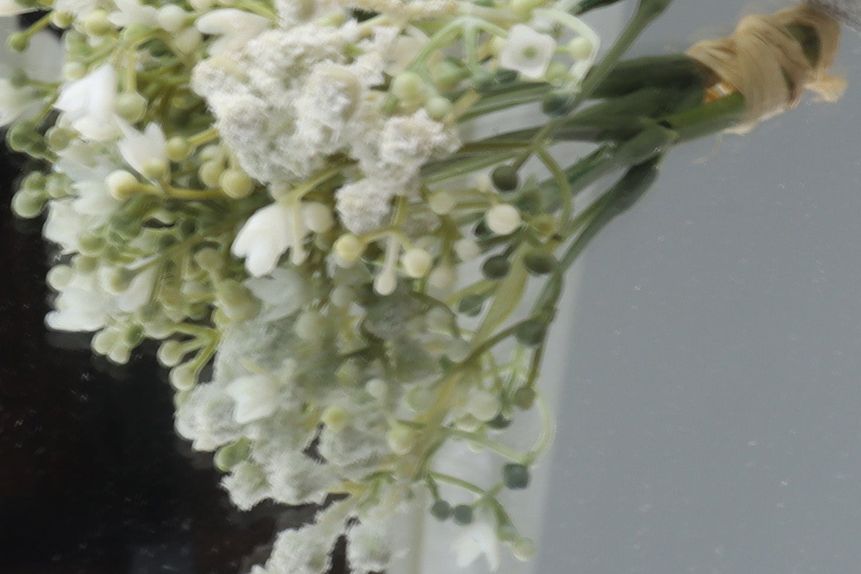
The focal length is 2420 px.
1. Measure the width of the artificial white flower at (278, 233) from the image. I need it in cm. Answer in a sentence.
The real-world width of the artificial white flower at (278, 233) is close to 1.2 centimetres.
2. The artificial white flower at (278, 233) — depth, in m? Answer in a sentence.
The camera is separated from the artificial white flower at (278, 233) by 0.421 metres.
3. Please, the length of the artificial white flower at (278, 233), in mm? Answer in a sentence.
The real-world length of the artificial white flower at (278, 233) comes to approximately 18 millimetres.
